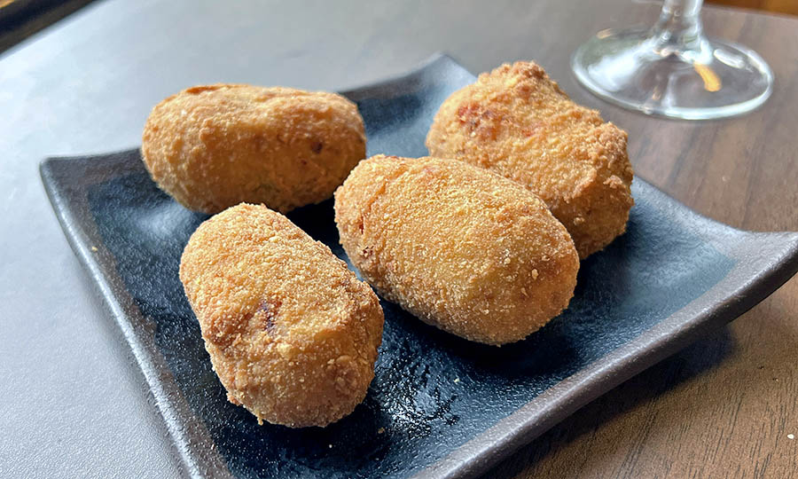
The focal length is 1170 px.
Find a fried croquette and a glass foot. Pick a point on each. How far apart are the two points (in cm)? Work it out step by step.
Fried croquette: at (456, 246), depth ≈ 27.8 cm
Glass foot: at (672, 74), depth ≈ 40.1 cm
Offset across the image ≈ 9.9 cm
Depth offset = 40.1 - 27.8 = 12.3 cm
Straight-line distance = √(offset across the image² + depth offset²) = √(9.9² + 12.3²) = 15.8 cm
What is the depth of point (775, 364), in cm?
28.4
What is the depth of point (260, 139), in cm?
31.5
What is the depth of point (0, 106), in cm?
40.1
